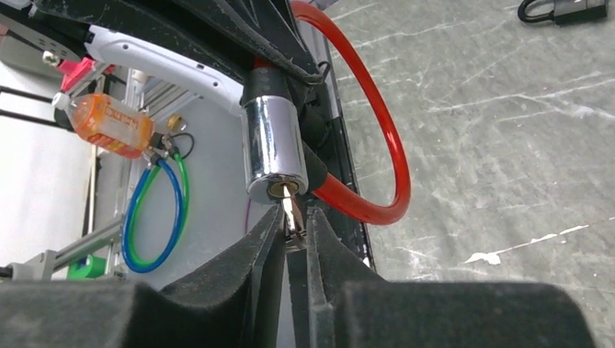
depth of point (365, 271)
Reply in plain English. -> Looking through the camera, point (365, 271) is about 9.1 centimetres away.
depth of point (290, 186)
Reply in plain English. -> Looking through the camera, point (290, 186) is about 15.5 centimetres away.
depth of point (382, 255)
Reply in plain English. -> Looking through the camera, point (382, 255) is about 47.4 centimetres away.
depth of point (524, 135)
Reply in plain English. -> Looking through the camera, point (524, 135) is about 42.8 centimetres away.
